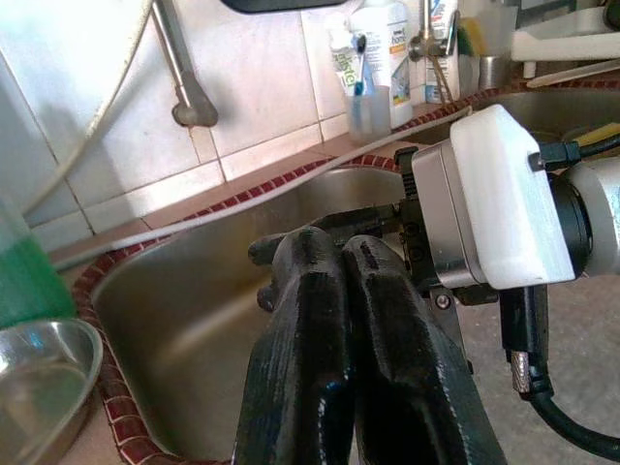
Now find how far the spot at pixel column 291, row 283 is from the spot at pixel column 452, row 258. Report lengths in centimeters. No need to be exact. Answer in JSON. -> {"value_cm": 6}
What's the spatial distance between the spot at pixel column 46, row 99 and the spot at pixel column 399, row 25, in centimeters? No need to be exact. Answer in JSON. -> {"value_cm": 52}
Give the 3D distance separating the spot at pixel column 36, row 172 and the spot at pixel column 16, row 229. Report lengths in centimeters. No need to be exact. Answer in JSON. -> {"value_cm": 18}
